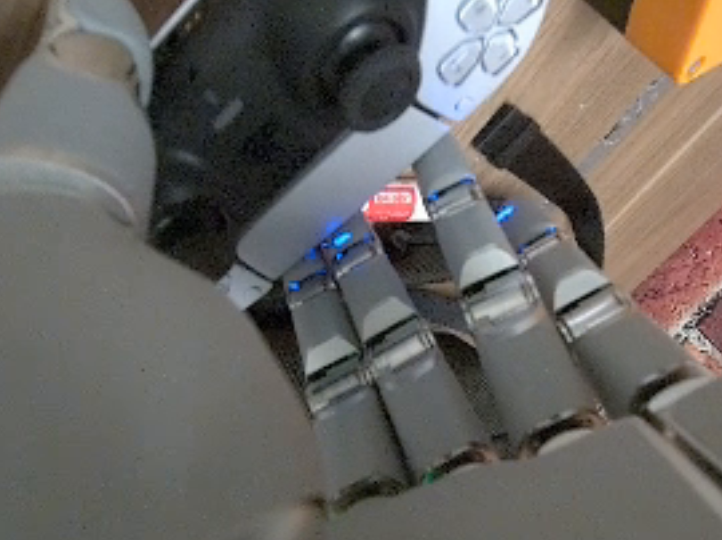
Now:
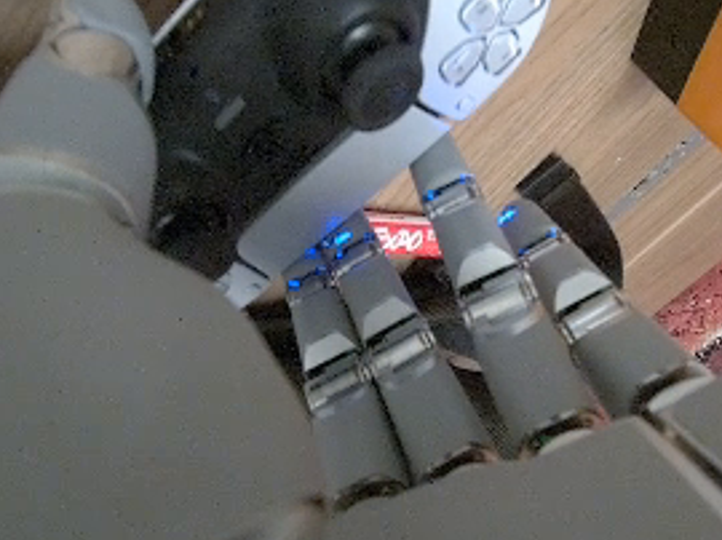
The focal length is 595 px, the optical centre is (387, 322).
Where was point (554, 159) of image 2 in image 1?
[508, 108]
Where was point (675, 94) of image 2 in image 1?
[622, 24]
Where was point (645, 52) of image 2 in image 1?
out of view
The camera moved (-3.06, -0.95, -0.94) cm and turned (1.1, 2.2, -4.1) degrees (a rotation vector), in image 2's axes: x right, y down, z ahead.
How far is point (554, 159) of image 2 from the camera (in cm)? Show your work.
Same point in image 1: (508, 108)
Lens distortion: small, but non-square pixels can throw off triangulation
Depth by eye ≈ 30.0 cm
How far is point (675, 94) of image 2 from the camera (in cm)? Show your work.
Same point in image 1: (622, 24)
Lens distortion: small, but non-square pixels can throw off triangulation
Depth by eye ≈ 25.6 cm
